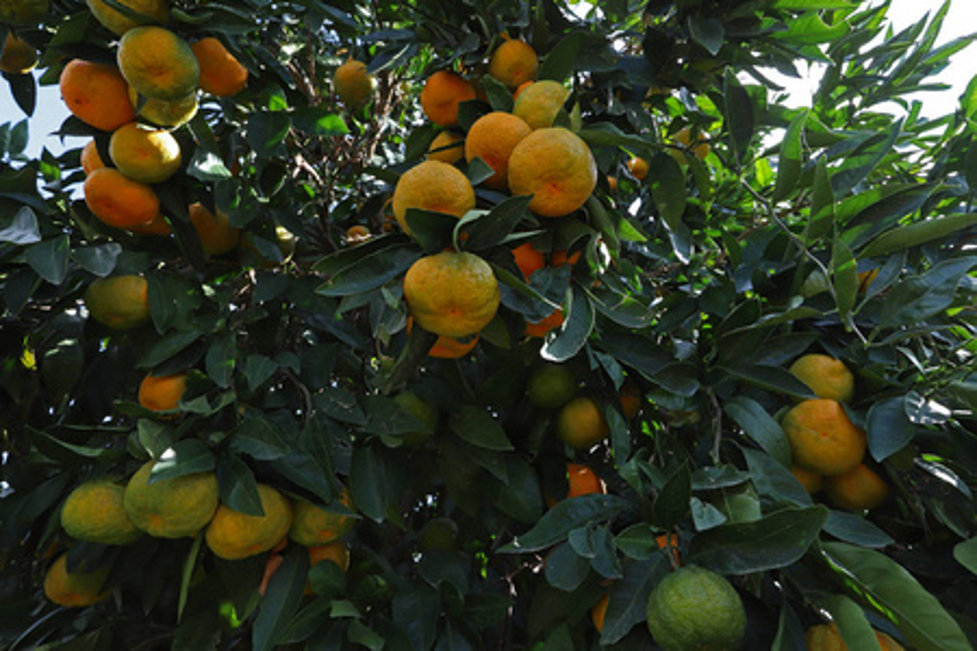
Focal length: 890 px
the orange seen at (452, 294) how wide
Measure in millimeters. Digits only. 62
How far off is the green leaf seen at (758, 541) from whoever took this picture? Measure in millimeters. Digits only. 577
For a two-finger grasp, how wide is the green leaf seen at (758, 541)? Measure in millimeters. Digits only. 32
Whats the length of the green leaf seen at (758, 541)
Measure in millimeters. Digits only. 90
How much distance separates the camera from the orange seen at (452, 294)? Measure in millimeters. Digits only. 576
